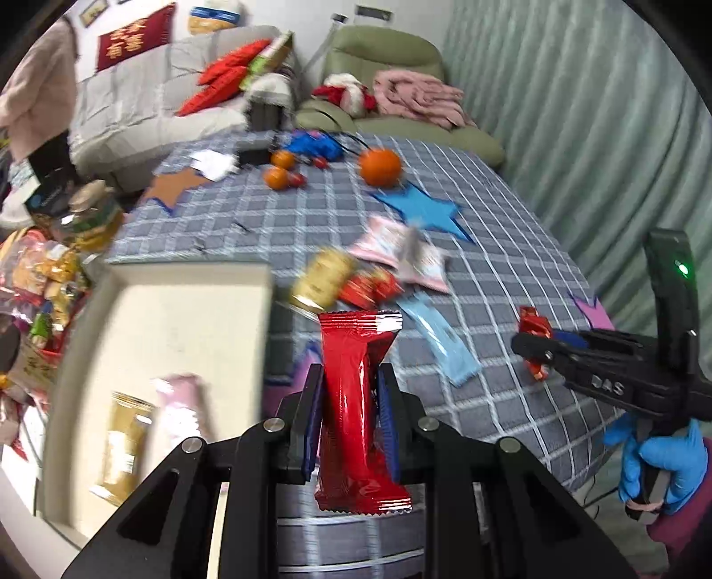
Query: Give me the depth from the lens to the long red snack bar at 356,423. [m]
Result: ~0.097 m
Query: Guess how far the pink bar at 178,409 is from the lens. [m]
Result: ~0.166 m
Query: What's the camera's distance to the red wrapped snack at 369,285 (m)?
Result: ~0.249 m
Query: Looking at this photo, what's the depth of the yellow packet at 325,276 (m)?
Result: ~0.268 m
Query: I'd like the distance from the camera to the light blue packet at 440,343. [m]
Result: ~0.240 m
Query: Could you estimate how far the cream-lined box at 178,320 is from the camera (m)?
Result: ~0.224 m
